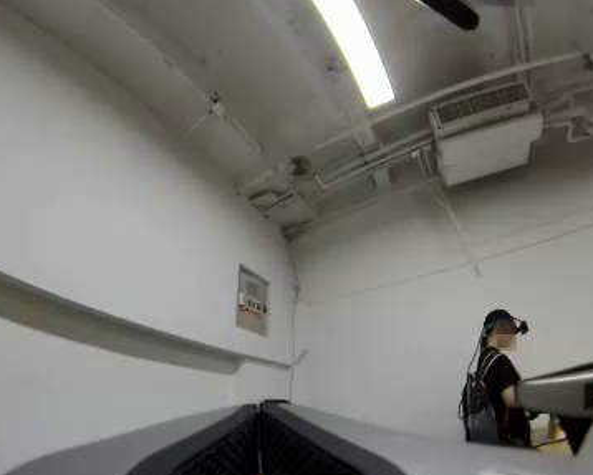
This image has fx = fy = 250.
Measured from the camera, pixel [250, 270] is 210.0 centimeters away.
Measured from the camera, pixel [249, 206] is 246.2 centimeters away.
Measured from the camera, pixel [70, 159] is 97.2 centimeters away.
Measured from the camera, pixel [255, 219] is 249.9 centimeters away.
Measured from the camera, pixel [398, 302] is 211.7 centimeters away.
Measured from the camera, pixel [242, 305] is 189.4 centimeters away.
